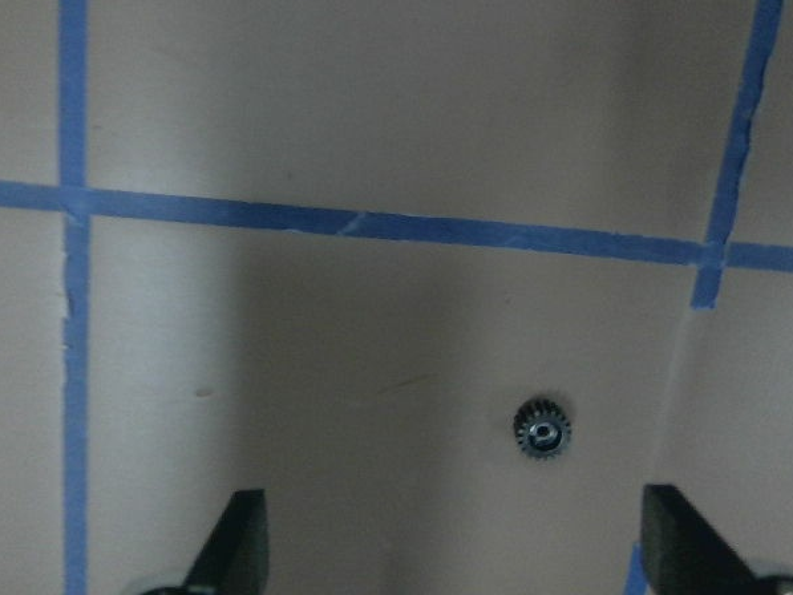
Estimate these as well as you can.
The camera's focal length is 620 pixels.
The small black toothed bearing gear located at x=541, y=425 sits 9.7 cm from the gripper's fingertips.
